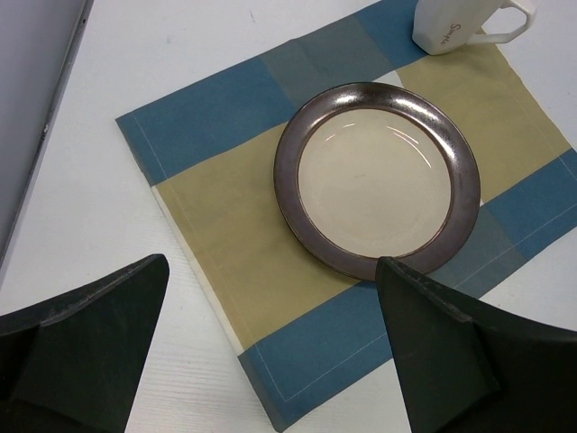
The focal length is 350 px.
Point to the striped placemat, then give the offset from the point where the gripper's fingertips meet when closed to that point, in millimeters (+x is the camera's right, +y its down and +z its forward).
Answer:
[225,234], offset (-56, -4, 219)

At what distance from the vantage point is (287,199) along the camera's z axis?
1.187 feet

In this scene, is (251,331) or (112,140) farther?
(112,140)

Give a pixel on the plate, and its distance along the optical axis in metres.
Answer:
(287, 171), 0.369 metres

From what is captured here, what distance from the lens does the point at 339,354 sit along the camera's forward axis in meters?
0.350

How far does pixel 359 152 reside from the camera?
39.3 cm

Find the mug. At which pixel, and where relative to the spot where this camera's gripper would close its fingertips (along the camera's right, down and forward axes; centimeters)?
(452,23), offset (19.0, -23.7, 23.4)

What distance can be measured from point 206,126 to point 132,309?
31.3 cm

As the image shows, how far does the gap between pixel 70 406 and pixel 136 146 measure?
346 mm

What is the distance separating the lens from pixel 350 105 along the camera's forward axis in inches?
15.61

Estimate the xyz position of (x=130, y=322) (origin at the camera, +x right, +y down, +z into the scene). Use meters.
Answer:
(-0.050, 0.032, 0.113)

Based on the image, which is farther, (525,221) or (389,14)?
(389,14)

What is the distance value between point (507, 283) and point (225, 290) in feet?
1.000

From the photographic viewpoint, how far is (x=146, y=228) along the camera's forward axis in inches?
14.41

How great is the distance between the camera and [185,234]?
1.201 ft

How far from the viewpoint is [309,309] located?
35.8cm

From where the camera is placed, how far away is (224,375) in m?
0.339

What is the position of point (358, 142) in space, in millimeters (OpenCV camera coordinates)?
(83, -90, 396)

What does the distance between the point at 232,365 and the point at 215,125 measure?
255 mm

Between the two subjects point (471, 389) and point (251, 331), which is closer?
point (471, 389)
